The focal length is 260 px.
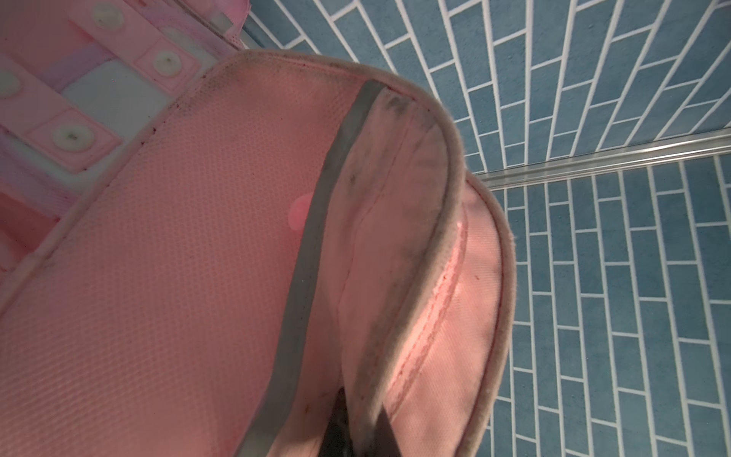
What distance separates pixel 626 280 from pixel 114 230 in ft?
2.425

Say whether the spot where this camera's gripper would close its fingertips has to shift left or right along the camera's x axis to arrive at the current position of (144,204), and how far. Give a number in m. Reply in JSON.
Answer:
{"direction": "left", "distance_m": 0.094}

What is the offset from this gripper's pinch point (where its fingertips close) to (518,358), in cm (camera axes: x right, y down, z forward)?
(36.1, 17.5, 47.0)

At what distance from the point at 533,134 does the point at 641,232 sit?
275 millimetres

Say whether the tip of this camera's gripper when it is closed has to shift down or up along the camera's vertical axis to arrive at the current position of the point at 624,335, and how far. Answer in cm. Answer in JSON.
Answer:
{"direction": "down", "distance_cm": 10.1}

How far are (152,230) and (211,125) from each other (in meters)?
0.055

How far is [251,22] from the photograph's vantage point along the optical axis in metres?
0.328

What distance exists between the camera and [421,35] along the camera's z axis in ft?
1.063

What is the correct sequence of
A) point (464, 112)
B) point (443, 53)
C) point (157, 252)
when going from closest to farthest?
point (157, 252)
point (443, 53)
point (464, 112)

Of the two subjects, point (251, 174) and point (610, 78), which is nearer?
point (251, 174)

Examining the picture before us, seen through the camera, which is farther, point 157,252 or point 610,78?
point 610,78

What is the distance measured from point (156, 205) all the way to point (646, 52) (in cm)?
54.5

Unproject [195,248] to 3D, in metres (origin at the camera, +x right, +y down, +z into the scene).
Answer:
(-0.071, 0.000, 0.114)

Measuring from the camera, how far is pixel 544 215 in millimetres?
585

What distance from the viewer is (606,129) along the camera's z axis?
0.461 meters

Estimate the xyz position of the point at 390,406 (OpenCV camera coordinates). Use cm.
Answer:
(1.3, 5.7, 9.9)

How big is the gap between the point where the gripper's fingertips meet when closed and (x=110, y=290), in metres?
0.106

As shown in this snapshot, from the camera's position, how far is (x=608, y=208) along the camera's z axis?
1.729ft

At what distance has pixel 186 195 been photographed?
11.8 cm

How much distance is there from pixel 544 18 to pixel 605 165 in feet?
1.278

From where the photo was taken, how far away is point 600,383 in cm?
48.7

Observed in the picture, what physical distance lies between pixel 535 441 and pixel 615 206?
0.479 m

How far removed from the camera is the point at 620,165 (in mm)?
518

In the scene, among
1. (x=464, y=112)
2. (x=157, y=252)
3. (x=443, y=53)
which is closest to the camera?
(x=157, y=252)

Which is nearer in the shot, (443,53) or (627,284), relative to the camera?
(443,53)

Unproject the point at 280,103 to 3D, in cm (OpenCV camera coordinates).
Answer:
(-3.9, -6.9, 13.0)

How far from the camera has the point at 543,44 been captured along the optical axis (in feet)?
1.059
